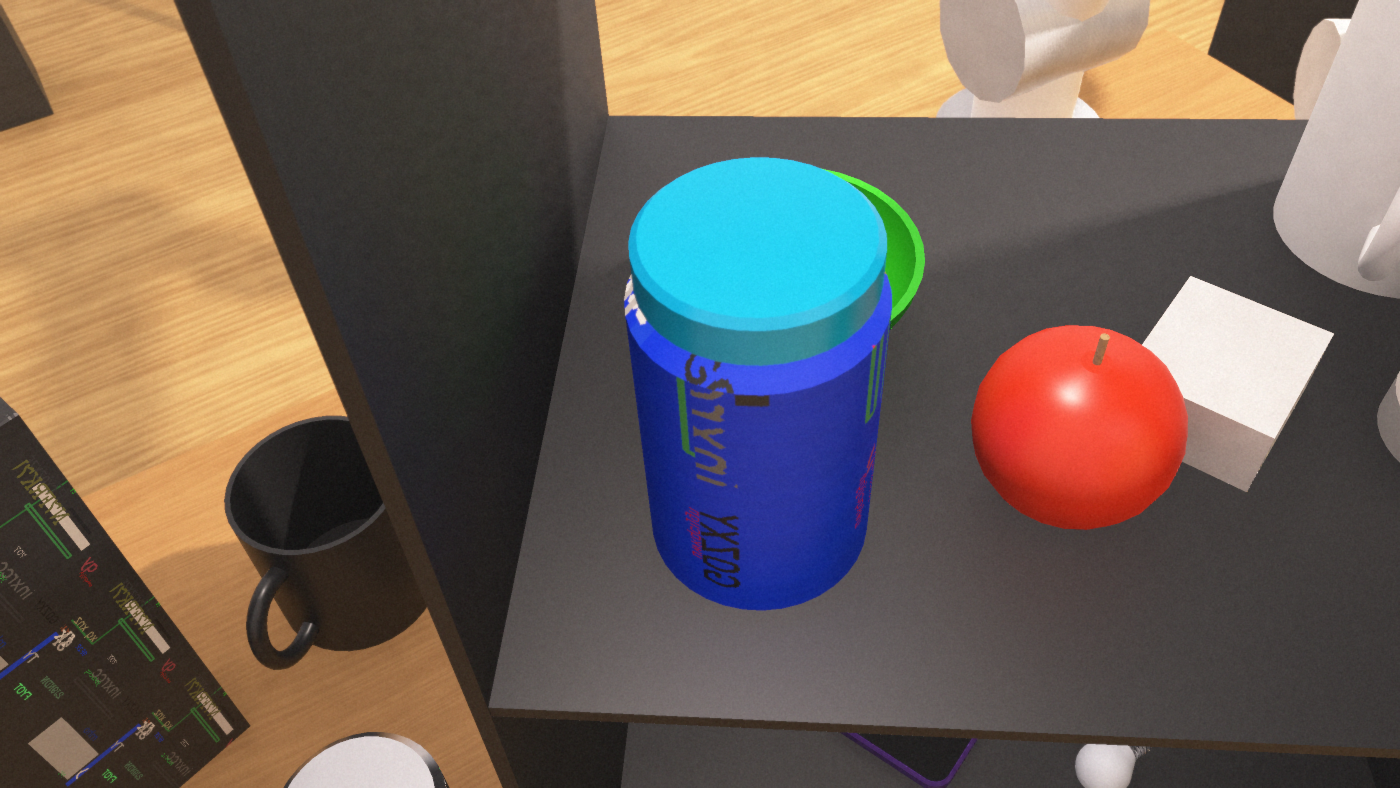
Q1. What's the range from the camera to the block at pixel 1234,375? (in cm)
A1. About 35.6 centimeters.

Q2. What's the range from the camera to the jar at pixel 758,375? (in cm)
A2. About 26.2 centimeters.

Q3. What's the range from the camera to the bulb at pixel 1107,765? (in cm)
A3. About 56.3 centimeters.

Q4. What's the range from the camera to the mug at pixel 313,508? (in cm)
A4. About 68.8 centimeters.

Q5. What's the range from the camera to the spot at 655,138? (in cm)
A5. About 49.1 centimeters.

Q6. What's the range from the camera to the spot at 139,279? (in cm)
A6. About 183.5 centimeters.

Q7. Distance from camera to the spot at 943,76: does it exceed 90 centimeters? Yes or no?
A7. Yes.

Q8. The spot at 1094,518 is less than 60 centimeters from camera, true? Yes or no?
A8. Yes.

